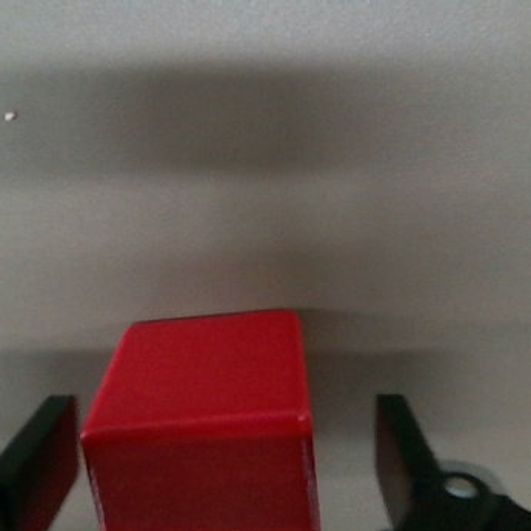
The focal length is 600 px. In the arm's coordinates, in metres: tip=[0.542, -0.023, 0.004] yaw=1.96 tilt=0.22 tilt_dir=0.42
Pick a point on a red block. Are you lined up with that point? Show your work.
Red block: pixel (203, 430)
Where the gripper would land: (225, 416)
Error right in the picture ~ -0.002 m
Error up in the picture ~ 0.021 m (as if seen from straight overhead; perspective puts the point's pixel below the landing spot)
Picture right, in the arm's axes = (cos(yaw), sin(yaw)) = (cos(1.96), sin(1.96)) = (-0.379, 0.925)
Picture up, in the arm's axes = (-sin(yaw), cos(yaw)) = (-0.925, -0.379)
Move = error right * picture right + error up * picture up = -0.002 * (-0.379, 0.925) + 0.021 * (-0.925, -0.379) = (-0.019, -0.010) m
Goal = tip + move = (0.542, -0.023) + (-0.019, -0.010) = (0.523, -0.033) m
Distance to move = sqrt((-0.019)**2 + (-0.010)**2) = 0.021 m
Lined up (within 0.02 m)? 0.021 >= 0.02, so no
